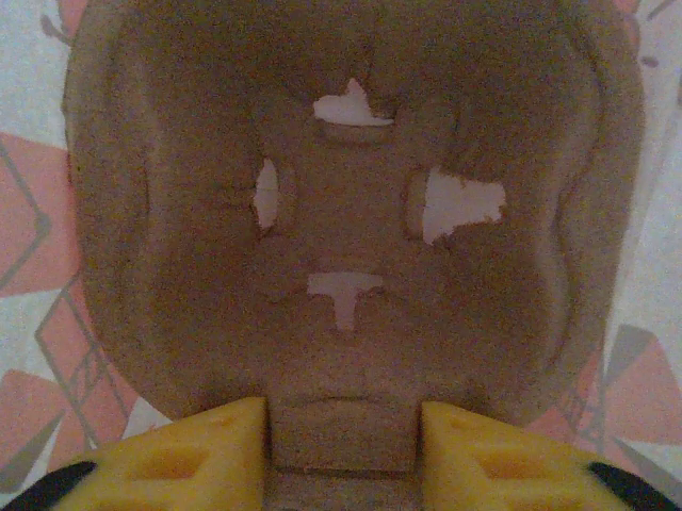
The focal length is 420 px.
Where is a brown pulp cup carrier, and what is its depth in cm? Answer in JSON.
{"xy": [341, 213], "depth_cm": 11.1}
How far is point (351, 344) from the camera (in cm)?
9.6
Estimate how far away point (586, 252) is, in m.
0.082
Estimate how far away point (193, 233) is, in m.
0.092
